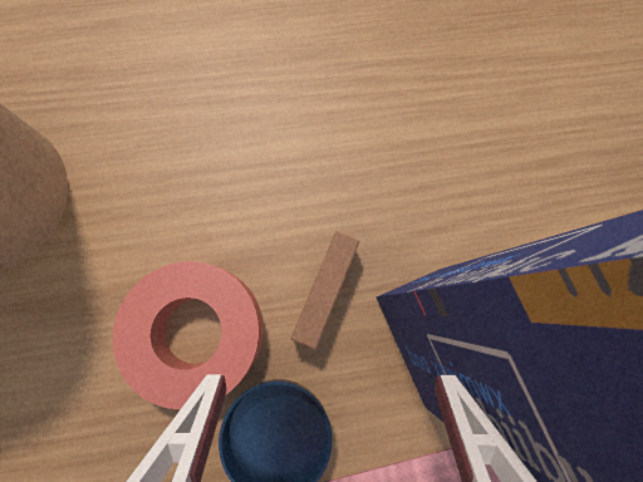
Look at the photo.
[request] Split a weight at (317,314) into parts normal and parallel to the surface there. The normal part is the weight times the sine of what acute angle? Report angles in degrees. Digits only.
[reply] 90
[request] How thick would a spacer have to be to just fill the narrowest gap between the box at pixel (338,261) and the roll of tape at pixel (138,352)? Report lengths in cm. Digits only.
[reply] 1.4
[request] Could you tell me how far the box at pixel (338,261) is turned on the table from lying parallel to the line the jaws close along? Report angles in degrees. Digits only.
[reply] 67
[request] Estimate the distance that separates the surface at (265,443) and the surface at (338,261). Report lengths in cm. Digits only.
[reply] 9.3
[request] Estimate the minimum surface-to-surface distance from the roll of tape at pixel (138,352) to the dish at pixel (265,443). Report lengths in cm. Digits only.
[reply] 0.5
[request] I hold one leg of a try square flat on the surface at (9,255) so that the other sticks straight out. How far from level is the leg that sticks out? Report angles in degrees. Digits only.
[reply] 4
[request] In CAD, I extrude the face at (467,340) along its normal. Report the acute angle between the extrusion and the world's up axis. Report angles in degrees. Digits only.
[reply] 90
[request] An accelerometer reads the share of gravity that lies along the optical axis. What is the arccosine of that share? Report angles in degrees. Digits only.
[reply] 10
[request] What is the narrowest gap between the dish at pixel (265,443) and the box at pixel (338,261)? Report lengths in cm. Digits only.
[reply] 1.8
